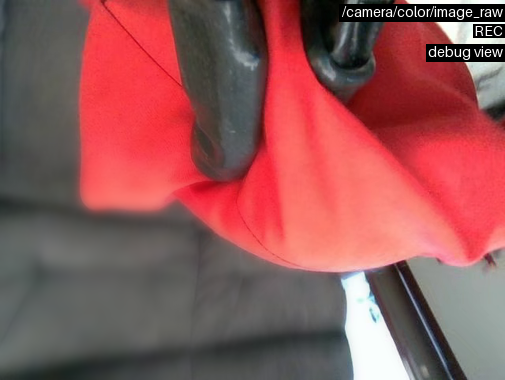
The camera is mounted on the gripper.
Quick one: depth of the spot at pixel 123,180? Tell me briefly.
Its depth is about 10.1 cm.
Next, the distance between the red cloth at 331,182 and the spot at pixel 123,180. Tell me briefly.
~6.8 cm
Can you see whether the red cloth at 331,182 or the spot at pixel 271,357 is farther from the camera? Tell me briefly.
The more distant is the spot at pixel 271,357.
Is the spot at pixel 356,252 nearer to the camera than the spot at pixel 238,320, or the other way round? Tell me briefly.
The spot at pixel 356,252 is closest.
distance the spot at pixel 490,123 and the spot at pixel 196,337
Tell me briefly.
92.5 cm
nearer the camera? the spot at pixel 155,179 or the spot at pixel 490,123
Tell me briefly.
The spot at pixel 490,123 is closer.
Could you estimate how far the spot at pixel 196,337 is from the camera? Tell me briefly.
86.6 cm from the camera.
